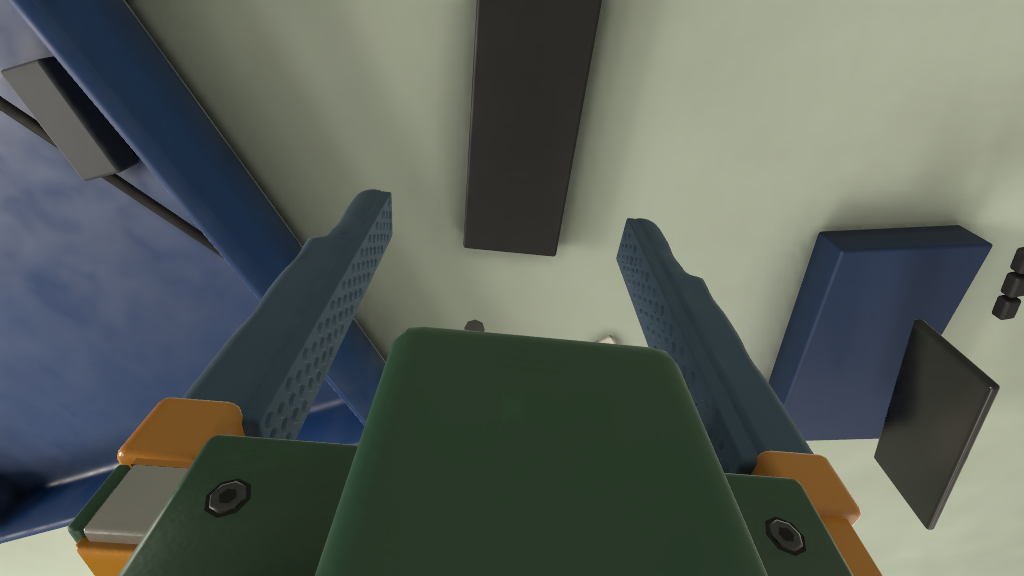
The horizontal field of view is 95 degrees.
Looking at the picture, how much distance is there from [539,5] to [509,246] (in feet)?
0.433

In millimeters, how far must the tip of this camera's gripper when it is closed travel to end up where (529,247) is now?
133

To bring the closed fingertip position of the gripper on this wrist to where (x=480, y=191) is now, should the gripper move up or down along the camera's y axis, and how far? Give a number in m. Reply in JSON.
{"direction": "up", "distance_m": 0.035}

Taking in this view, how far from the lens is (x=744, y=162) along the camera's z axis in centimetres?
28.6

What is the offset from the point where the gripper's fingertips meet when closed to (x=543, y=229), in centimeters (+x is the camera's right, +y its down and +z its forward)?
(2.1, -1.4, 12.5)

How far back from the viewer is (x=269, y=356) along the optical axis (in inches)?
3.46

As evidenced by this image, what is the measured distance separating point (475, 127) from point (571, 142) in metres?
0.054

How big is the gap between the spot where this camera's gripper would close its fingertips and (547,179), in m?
0.117

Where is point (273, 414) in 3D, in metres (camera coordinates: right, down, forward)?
(-0.041, 0.022, 0.080)

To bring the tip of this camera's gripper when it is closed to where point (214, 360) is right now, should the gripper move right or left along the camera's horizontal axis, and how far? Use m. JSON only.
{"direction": "left", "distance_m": 0.053}

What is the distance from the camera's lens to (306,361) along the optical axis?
0.094 meters

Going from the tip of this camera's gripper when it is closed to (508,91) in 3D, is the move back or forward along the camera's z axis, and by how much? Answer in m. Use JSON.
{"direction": "forward", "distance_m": 0.081}

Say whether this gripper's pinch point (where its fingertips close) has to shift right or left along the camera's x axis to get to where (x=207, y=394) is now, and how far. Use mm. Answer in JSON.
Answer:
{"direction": "left", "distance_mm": 50}

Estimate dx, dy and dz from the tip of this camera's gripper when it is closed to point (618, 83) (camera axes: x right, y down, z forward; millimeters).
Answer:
(60, -92, 95)

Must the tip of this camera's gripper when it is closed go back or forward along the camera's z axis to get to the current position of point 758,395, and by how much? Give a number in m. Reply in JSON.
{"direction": "back", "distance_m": 0.073}

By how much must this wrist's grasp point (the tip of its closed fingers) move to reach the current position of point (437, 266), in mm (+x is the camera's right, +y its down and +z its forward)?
(-51, 7, 162)

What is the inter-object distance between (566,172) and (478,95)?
6.4cm

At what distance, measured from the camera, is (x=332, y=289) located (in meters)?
0.109

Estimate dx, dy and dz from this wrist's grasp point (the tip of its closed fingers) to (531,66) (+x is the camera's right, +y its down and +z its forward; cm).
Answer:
(1.1, -9.1, 7.4)

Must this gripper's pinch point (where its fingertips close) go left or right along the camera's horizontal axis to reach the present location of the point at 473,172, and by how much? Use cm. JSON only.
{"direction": "left", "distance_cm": 2.1}
